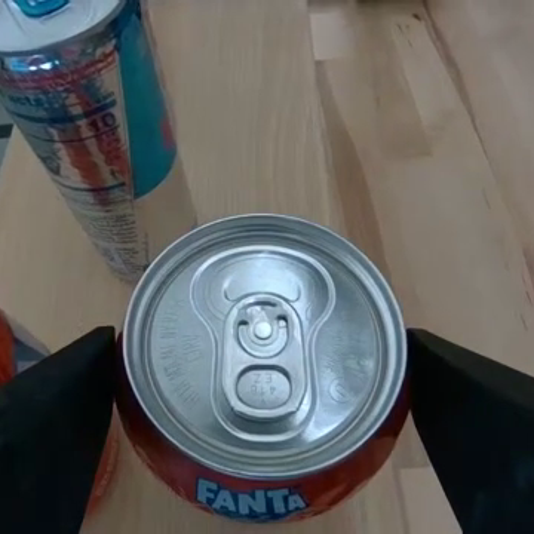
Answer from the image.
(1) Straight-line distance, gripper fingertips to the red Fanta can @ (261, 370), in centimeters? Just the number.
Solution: 2.0
